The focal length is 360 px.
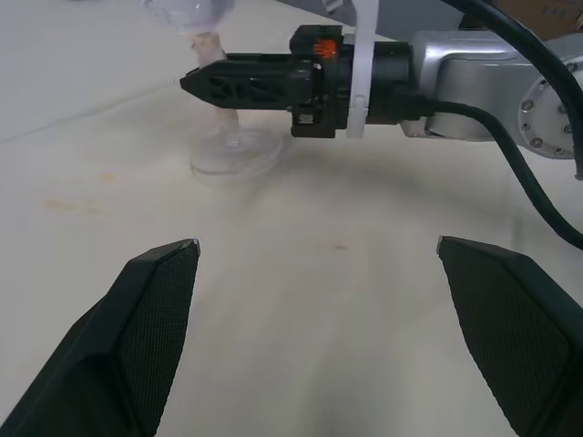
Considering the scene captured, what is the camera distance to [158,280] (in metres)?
0.073

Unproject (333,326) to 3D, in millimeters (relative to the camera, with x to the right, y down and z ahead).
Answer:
(20, 54, 181)

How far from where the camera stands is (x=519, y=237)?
0.259 metres

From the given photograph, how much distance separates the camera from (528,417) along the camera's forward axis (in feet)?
0.215

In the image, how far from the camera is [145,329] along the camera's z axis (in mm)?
66

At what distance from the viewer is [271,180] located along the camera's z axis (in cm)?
26.0

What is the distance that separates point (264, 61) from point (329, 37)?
0.036 metres

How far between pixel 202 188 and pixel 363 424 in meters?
0.169

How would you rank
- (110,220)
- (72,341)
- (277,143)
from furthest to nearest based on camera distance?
(277,143) → (110,220) → (72,341)

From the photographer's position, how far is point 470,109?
0.604 ft

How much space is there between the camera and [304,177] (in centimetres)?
27.0

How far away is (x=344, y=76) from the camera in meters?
0.184

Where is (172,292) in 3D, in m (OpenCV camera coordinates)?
(-0.028, 0.017, 0.081)

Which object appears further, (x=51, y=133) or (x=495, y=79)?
(x=51, y=133)

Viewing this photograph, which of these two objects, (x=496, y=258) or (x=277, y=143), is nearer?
(x=496, y=258)

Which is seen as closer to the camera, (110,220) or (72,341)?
(72,341)

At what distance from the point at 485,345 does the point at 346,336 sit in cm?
10.5

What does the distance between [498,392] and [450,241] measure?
0.129 ft

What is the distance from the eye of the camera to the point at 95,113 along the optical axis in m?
0.287

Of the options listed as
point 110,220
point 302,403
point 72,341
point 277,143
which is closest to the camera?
point 72,341

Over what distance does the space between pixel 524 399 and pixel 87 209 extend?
22.5cm

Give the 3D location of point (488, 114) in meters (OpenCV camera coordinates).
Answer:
(0.102, -0.055, 0.184)

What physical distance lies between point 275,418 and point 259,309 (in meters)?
0.053
